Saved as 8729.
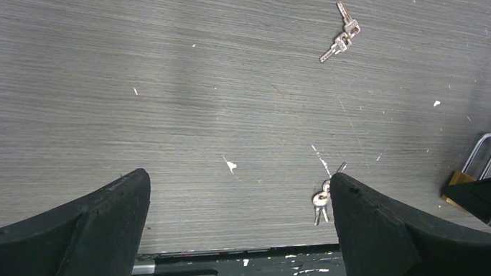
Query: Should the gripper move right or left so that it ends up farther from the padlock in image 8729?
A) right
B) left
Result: B)
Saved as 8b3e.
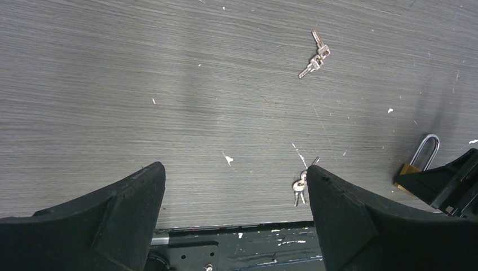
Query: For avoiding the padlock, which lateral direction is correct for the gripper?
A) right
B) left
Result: B)
